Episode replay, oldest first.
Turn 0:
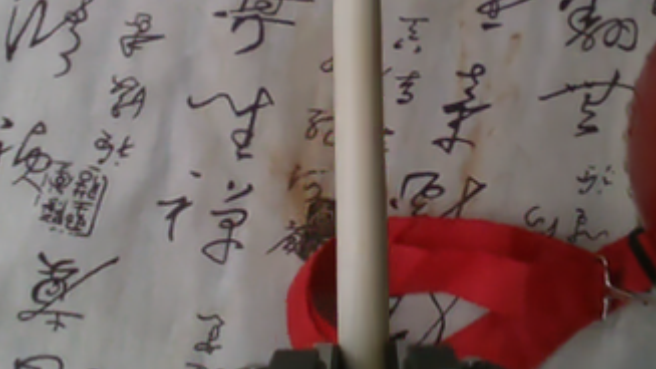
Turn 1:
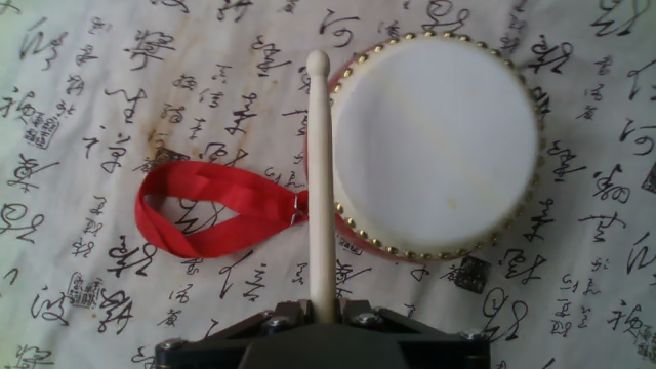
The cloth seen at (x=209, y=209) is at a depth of 43.0 cm.
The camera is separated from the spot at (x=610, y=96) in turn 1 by 44.5 cm.
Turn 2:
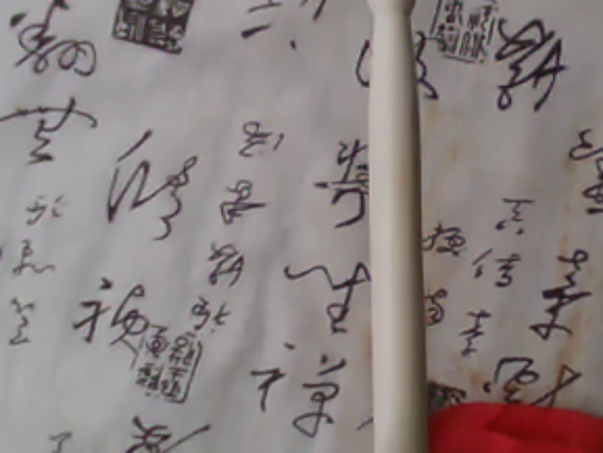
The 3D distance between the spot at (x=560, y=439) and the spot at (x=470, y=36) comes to 18.6 cm.
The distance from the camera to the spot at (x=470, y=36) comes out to 42.4 cm.
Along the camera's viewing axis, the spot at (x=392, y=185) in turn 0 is 42.0 cm out.
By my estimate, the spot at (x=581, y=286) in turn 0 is 40.3 cm from the camera.
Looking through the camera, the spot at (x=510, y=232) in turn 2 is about 42.2 cm away.
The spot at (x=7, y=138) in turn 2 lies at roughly 44.7 cm from the camera.
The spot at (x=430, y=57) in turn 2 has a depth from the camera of 42.6 cm.
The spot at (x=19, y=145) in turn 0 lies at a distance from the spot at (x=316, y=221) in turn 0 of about 13.9 cm.
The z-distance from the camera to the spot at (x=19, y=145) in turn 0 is 42.0 cm.
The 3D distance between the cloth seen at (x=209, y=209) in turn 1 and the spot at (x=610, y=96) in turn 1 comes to 39.5 cm.
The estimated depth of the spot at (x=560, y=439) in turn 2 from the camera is 40.6 cm.
